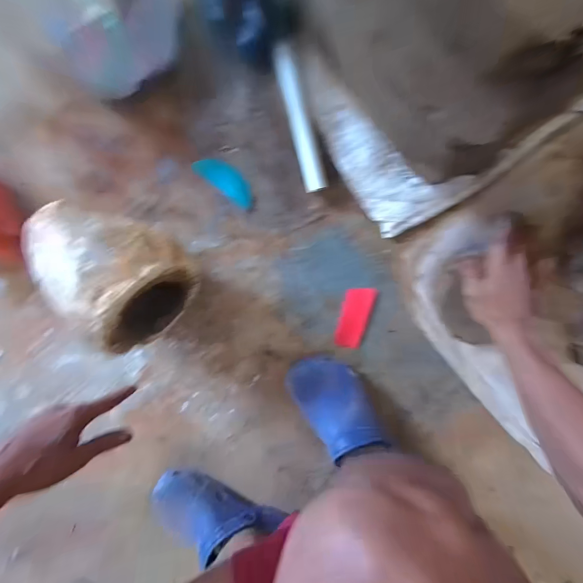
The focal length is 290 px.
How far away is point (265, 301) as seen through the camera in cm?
52.9

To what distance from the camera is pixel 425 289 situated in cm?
49.8

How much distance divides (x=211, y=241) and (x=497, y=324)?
46.6 cm

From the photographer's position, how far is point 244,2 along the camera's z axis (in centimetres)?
45.3

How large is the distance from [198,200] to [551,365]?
1.908 ft

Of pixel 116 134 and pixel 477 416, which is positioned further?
pixel 477 416

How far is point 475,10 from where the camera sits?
210mm

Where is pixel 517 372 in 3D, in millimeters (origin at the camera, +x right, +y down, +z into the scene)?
(308, 110, 400)

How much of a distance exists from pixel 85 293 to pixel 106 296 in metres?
0.024

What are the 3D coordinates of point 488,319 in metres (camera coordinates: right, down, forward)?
(0.290, 0.041, 0.432)

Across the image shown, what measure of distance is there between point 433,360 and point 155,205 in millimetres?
560

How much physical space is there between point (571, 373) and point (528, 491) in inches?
9.33

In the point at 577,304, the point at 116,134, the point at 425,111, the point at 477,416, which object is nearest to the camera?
the point at 425,111

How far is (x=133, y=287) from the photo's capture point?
372 millimetres

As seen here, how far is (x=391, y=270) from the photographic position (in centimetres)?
51.0

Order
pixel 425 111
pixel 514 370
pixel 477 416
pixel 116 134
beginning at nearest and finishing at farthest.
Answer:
1. pixel 425 111
2. pixel 514 370
3. pixel 116 134
4. pixel 477 416

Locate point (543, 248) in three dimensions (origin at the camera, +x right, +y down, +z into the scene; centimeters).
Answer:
(41.0, -7.1, 47.8)

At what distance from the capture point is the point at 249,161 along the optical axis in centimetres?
51.6

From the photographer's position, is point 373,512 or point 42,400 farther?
point 42,400

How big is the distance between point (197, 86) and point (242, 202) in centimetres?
20.0

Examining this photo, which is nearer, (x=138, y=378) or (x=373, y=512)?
(x=373, y=512)

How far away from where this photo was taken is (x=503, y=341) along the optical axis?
0.415 metres

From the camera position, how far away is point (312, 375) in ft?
1.593
